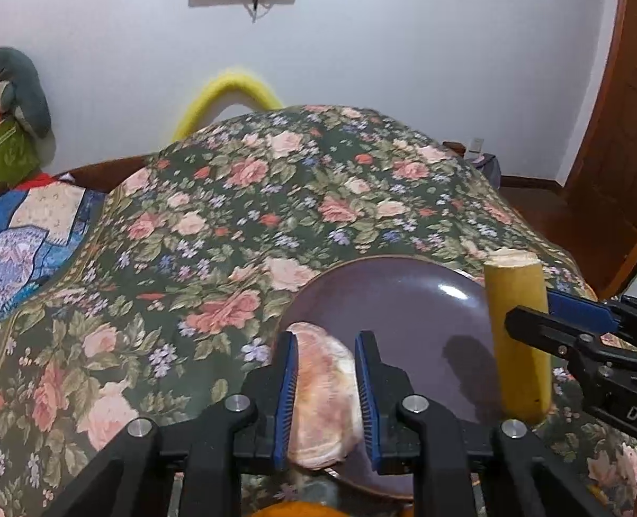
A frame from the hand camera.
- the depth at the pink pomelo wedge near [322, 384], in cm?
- About 18.4 cm.
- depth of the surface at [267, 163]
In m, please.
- About 0.469 m.
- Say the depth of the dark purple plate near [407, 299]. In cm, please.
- About 25.6 cm.
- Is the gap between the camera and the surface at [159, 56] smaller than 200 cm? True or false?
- True.
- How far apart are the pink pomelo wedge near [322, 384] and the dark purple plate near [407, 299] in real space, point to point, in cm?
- About 10.9 cm.
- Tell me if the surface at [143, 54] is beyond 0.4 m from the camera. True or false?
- True.
